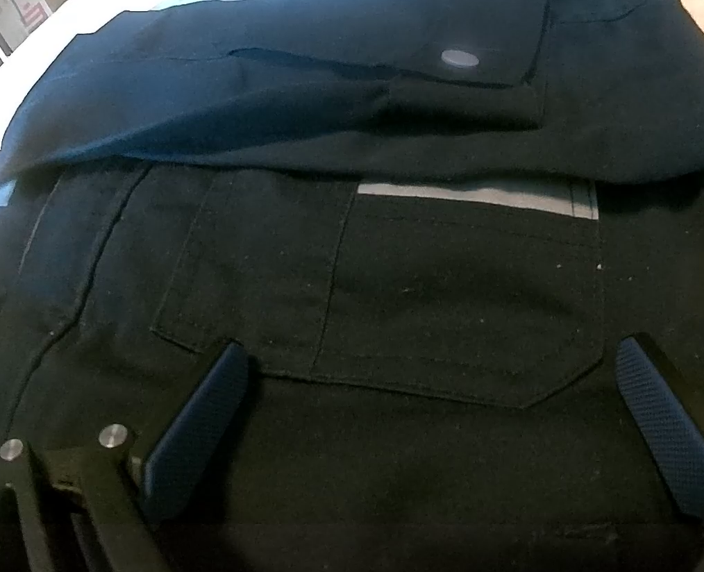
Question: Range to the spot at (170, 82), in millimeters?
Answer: 144mm

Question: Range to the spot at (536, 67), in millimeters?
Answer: 122mm

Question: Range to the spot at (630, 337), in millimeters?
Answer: 77mm

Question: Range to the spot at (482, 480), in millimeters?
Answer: 79mm

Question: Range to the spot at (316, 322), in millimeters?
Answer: 106mm

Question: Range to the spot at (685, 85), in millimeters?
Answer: 99mm

